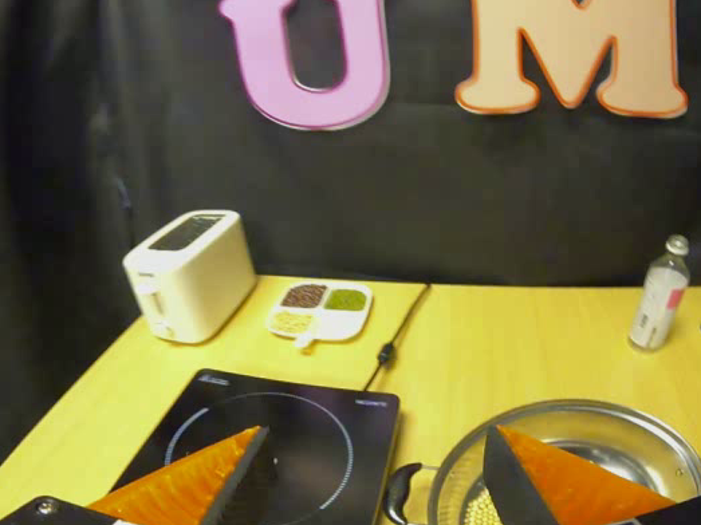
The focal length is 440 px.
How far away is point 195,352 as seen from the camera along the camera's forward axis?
61.4 centimetres

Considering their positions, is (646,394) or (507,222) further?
(507,222)

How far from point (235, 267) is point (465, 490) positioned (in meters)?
0.534

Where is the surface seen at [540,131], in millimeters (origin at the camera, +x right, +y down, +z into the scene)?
(263, -206, 529)

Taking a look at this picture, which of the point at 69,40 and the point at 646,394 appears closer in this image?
the point at 646,394

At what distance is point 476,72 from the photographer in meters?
0.516

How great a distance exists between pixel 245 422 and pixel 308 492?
122 mm

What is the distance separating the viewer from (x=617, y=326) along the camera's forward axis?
1.788ft

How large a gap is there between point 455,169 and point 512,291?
0.812 feet

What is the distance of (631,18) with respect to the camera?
1.271 feet

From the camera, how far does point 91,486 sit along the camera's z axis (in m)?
0.372

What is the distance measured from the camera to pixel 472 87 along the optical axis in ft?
1.735

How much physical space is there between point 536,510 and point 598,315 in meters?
0.590

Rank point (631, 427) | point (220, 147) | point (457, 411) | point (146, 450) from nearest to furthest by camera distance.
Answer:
point (631, 427)
point (146, 450)
point (457, 411)
point (220, 147)

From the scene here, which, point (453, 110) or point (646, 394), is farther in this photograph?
point (453, 110)

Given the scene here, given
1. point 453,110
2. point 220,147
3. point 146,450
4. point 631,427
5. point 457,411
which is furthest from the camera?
point 220,147

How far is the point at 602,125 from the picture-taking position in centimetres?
49.1

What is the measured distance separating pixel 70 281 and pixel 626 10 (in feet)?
3.497

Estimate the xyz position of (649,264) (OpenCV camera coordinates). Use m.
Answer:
(0.487, 0.006, 0.580)

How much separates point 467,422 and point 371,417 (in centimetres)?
11.4

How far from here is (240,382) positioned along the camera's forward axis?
0.487m

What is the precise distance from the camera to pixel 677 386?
1.358ft

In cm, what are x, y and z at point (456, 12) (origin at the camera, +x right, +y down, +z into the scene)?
(13.8, -38.4, 47.7)
